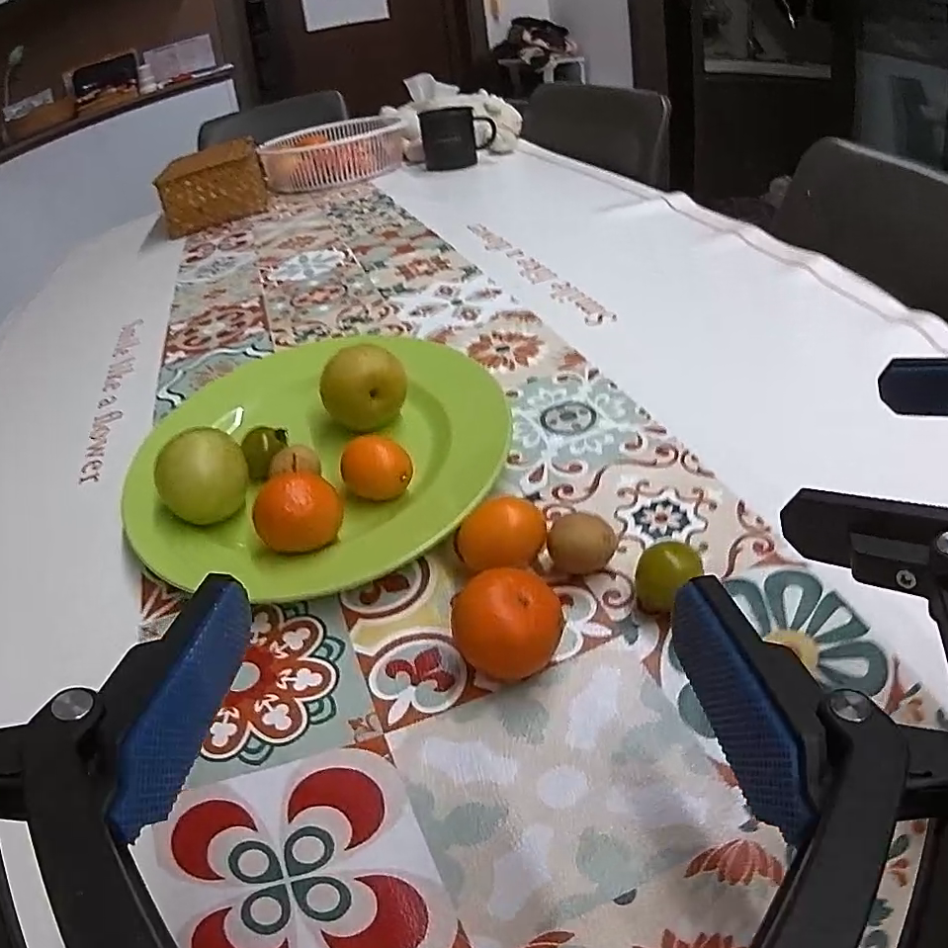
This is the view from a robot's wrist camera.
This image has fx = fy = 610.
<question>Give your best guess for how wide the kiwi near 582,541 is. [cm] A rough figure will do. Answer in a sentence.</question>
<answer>The width across the kiwi near 582,541 works out to 3 cm.</answer>
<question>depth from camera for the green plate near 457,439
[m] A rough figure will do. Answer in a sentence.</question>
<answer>The distance between the lens and the green plate near 457,439 is 0.32 m.</answer>
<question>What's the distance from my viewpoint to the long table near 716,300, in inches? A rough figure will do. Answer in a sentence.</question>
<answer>From the lens, the long table near 716,300 is about 17 in away.</answer>
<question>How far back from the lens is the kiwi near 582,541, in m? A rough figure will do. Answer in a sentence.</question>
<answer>From the viewpoint of this photo, the kiwi near 582,541 is 0.24 m away.</answer>
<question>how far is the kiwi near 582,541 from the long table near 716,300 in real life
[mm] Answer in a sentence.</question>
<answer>The estimated distance from the kiwi near 582,541 to the long table near 716,300 is 292 mm.</answer>
